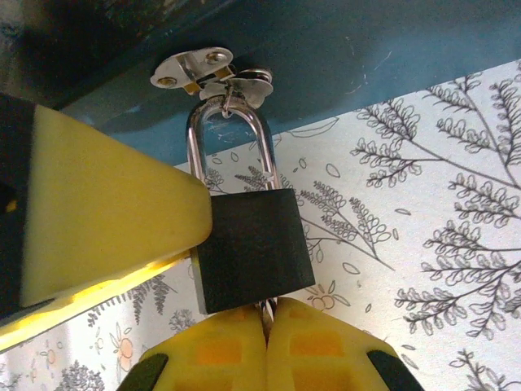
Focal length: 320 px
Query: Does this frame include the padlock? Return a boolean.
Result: true
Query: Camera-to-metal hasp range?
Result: 7.8cm
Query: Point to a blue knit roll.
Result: not visible
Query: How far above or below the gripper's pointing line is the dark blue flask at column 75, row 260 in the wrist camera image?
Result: dark blue flask not found
